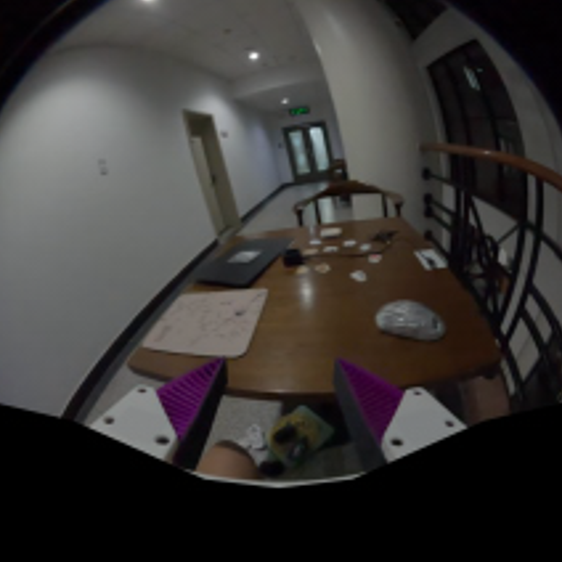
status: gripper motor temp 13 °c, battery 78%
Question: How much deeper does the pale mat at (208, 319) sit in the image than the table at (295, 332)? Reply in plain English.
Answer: Relative to the camera, the pale mat at (208, 319) is deeper than the table at (295, 332) by 8.3 centimeters.

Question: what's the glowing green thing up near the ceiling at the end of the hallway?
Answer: an exit sign

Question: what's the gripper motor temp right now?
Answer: 13 °c

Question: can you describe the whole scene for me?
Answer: a wooden table stands in a dim hallway with white walls, holding a pale mat, a flat dark item and a bunch of small objects. there's a wooden chair at the far side and a railing with dark metal bars on the right. two purple gripper fingers poke in at the bottom, and there are doors further back.

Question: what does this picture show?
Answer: a gripper with purple ridged fingers facing a wooden table with various items on it, in a hallway.

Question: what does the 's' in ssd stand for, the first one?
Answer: solid

